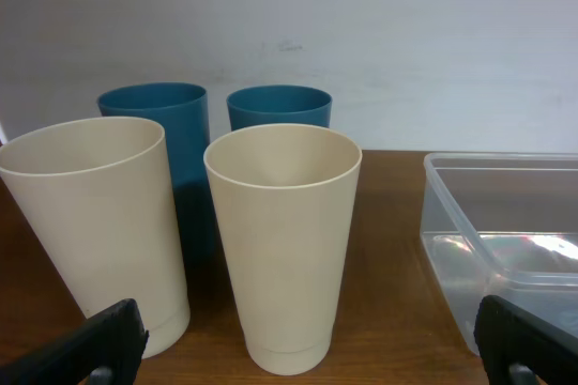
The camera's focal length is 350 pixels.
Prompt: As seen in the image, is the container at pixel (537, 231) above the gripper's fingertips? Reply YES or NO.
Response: YES.

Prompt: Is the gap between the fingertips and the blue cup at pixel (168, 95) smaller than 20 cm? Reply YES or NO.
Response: NO

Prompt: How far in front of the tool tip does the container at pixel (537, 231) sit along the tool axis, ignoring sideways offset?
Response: The container at pixel (537, 231): 28.3 cm.

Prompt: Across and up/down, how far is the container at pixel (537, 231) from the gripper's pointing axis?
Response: Move the gripper 27.0 cm to the right and 15.2 cm down.

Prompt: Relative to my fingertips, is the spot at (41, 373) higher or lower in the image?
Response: In the image, the spot at (41, 373) appears lower than the fingertips.

